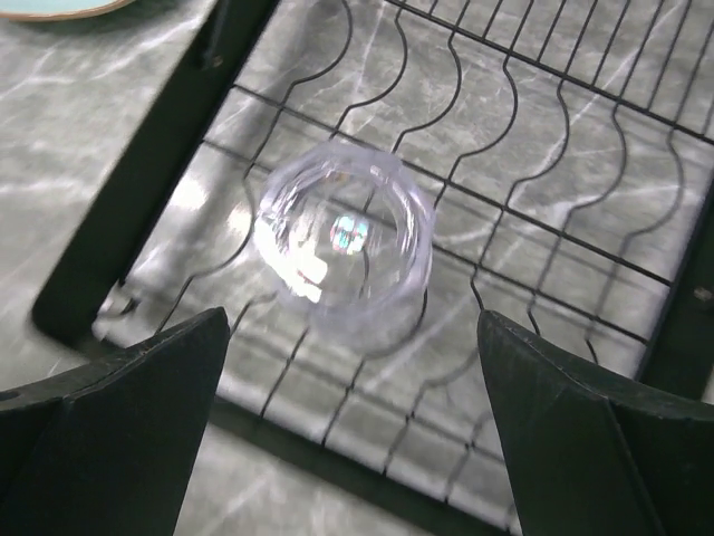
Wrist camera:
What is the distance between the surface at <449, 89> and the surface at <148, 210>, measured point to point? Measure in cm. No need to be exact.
19
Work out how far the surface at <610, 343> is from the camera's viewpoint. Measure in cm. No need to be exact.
26
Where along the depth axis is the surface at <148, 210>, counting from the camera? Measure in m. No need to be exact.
0.23
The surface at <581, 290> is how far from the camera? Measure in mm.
266
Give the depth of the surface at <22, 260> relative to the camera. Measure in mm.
264
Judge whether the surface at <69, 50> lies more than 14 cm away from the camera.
yes
